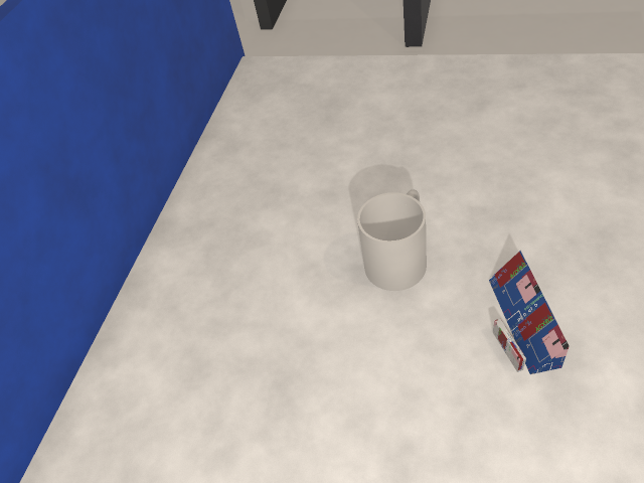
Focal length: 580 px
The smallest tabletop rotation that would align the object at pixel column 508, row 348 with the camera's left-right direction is 72 degrees.
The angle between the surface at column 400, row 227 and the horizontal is 90 degrees.
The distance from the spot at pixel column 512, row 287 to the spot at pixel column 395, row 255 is 143 millimeters.
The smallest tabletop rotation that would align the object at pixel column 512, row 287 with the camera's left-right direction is 81 degrees.
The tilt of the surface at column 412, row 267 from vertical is 0 degrees.
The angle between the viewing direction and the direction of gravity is 41 degrees.
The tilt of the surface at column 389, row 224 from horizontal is 90 degrees.
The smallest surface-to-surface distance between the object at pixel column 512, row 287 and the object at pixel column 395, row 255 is 78 millimeters.
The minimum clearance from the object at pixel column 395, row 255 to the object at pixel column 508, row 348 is 111 millimeters.
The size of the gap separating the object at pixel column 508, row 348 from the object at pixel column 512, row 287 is 5 millimeters.
